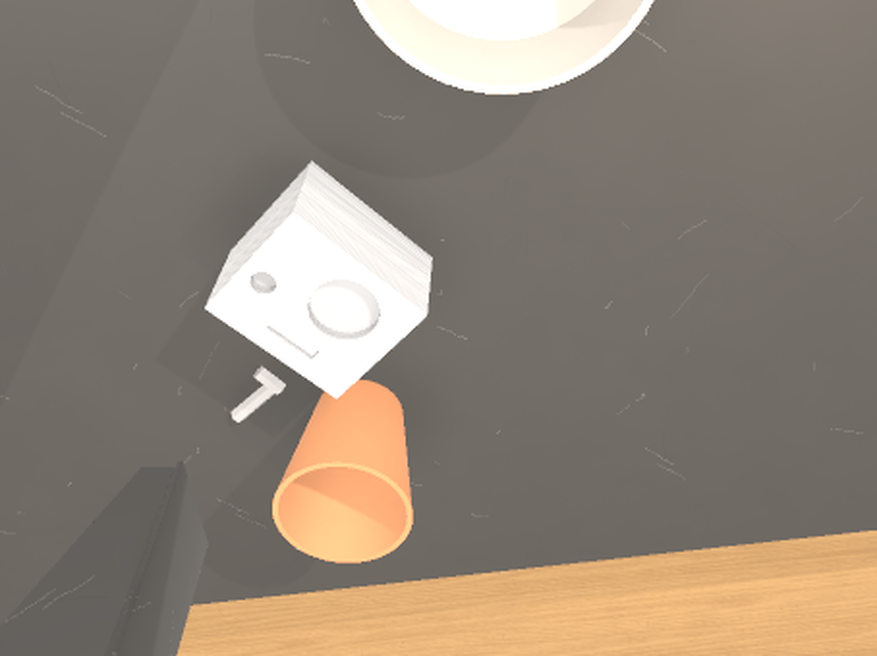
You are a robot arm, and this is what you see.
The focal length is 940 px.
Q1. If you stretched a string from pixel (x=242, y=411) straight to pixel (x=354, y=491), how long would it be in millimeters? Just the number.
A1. 83

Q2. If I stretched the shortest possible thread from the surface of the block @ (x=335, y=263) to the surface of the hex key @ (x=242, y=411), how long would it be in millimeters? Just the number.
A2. 50

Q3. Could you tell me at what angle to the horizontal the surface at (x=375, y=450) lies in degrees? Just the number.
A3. 82

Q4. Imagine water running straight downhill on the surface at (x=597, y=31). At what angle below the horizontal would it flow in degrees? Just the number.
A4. 85

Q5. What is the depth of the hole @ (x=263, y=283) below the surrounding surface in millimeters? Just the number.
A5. 7

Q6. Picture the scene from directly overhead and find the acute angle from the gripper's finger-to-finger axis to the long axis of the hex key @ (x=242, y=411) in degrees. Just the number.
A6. 42

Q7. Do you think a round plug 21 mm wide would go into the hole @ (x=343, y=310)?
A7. Yes.

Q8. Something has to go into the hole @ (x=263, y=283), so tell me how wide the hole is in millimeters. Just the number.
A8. 13

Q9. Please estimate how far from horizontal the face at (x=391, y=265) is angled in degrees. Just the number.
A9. 90

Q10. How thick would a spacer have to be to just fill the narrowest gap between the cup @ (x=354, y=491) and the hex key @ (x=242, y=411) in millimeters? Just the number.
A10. 22

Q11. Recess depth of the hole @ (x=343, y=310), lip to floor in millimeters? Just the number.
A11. 7

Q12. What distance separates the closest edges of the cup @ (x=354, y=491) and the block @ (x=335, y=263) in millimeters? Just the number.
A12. 23

